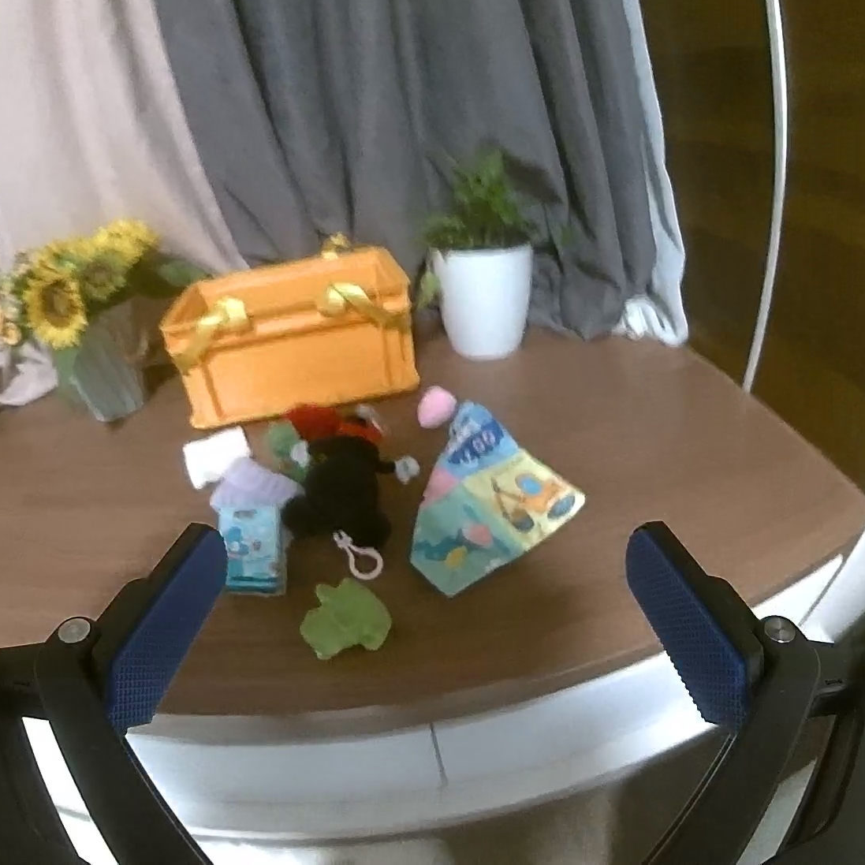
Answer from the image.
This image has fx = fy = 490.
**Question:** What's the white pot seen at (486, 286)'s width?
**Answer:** That'd be about 11.8 cm.

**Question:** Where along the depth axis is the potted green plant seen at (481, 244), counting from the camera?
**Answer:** That's 61.2 cm.

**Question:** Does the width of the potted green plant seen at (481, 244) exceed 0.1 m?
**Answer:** Yes

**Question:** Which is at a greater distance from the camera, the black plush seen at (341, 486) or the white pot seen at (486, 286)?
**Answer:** I'd go with the white pot.

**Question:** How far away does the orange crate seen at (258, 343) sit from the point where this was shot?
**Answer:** Maybe 52.4 cm.

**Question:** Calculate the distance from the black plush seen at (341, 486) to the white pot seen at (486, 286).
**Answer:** Around 33.1 cm.

